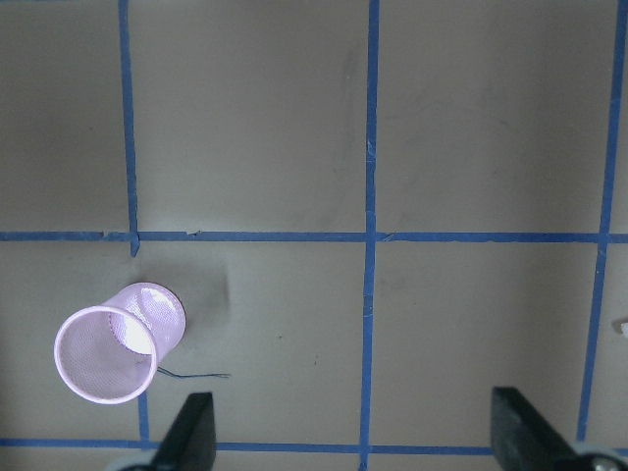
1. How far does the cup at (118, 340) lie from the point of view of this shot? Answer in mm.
490mm.
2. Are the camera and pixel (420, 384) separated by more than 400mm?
Yes.
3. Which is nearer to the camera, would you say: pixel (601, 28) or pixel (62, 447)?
Pixel (601, 28).
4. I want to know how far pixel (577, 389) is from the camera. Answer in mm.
493mm.
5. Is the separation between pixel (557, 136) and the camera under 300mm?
No.
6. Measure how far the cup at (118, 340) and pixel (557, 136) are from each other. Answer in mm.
501mm.
